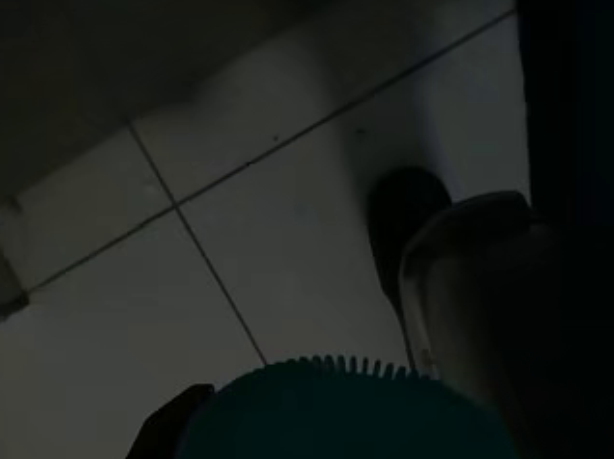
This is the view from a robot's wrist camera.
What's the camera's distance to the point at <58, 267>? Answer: About 62.3 cm.
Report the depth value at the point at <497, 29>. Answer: 59.9 cm from the camera.
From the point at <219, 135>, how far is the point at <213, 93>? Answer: About 3.2 cm.
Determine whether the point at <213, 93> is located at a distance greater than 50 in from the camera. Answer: No.
